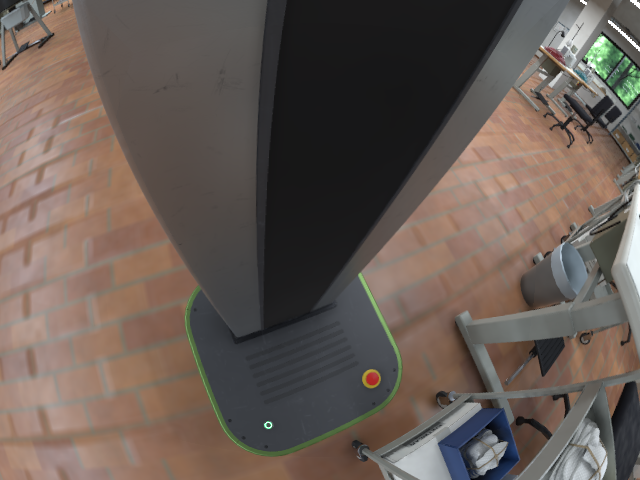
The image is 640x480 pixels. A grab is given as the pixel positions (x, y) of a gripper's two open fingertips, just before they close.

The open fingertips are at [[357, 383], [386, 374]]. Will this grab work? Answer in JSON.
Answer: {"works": true}

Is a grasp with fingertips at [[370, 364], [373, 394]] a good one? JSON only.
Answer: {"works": true}

